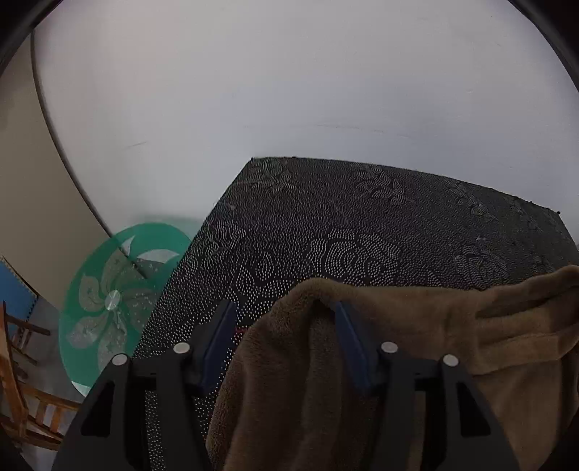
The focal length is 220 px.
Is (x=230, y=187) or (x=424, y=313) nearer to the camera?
(x=424, y=313)

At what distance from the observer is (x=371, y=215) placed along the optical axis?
0.753ft

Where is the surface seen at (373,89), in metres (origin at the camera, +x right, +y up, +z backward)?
(0.122, 0.221, -0.235)

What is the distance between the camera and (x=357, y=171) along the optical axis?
294 millimetres

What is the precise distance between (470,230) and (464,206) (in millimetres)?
52

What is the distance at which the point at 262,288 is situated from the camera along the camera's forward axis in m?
0.182

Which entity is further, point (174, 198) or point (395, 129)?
point (174, 198)

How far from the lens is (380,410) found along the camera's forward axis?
0.167ft

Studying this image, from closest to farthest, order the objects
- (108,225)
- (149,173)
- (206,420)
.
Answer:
(206,420) → (149,173) → (108,225)

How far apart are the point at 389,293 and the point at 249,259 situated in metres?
0.124

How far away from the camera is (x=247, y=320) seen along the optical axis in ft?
0.534

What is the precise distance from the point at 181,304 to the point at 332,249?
0.474 feet

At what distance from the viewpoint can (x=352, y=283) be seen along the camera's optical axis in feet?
0.578

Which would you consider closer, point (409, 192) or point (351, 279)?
point (351, 279)

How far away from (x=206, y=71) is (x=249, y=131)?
0.428 feet

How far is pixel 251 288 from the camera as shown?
0.182 metres

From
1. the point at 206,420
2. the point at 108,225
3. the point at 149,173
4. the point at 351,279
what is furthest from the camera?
the point at 108,225

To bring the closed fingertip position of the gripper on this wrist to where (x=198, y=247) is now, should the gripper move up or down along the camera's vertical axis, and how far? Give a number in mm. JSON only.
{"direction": "up", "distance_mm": 35}

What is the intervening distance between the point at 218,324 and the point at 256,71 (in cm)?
32.7

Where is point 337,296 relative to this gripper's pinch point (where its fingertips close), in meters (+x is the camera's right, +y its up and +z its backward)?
(0.031, 0.005, -0.002)

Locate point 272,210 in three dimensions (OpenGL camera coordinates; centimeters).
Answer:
(-1.6, 4.2, -24.9)

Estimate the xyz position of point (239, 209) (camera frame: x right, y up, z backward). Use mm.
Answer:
(-55, 46, -258)

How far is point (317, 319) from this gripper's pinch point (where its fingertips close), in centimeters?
2.3

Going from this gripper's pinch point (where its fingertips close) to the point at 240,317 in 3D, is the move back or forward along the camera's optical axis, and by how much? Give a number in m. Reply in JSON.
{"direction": "forward", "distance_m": 0.034}

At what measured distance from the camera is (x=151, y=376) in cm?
6.1

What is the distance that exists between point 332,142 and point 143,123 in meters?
0.358

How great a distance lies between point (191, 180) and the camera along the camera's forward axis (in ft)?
1.381
